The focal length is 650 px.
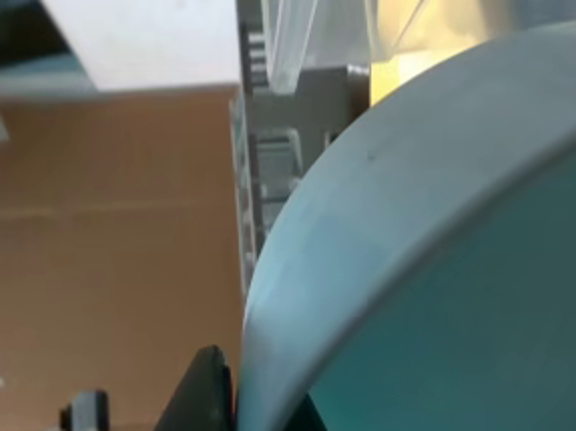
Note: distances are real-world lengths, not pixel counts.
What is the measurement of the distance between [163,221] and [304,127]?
687 millimetres

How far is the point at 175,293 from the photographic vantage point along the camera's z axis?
115.0 cm

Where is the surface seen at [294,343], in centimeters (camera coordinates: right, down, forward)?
(0.1, 1.5, 8.0)

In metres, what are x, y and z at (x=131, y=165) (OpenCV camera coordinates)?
(-0.291, -0.093, 1.185)

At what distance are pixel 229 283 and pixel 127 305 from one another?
186mm

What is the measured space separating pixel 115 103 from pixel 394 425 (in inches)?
44.85

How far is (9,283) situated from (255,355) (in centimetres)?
118.1

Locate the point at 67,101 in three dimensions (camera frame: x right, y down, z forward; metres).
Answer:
(-0.421, -0.218, 1.199)

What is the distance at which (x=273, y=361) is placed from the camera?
82 mm

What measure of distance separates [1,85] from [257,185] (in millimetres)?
881

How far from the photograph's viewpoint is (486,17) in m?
0.232

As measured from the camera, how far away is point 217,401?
79mm

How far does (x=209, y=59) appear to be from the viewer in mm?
1083

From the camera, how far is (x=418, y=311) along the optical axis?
5.59 inches

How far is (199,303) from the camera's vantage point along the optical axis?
45.17 inches

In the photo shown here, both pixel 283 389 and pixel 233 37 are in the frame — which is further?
pixel 233 37

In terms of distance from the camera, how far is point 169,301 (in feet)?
3.766

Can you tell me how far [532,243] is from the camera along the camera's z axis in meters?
0.140

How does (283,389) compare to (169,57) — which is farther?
(169,57)

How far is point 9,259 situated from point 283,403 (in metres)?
1.199
